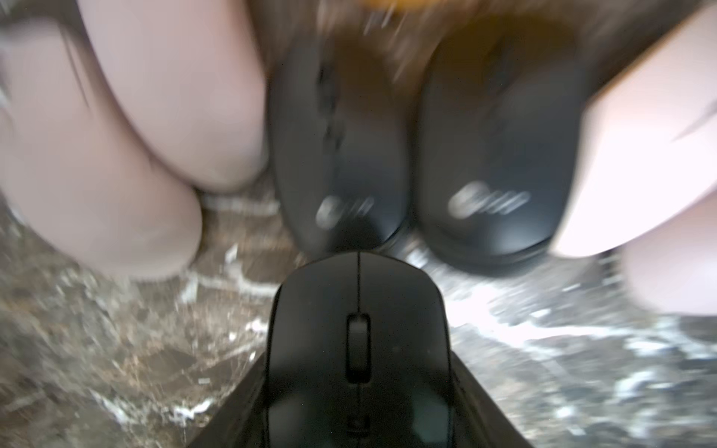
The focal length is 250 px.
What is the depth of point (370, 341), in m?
0.07
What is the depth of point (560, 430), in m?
0.14
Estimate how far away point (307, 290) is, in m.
0.07
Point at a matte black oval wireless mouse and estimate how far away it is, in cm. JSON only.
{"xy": [359, 385], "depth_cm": 6.7}
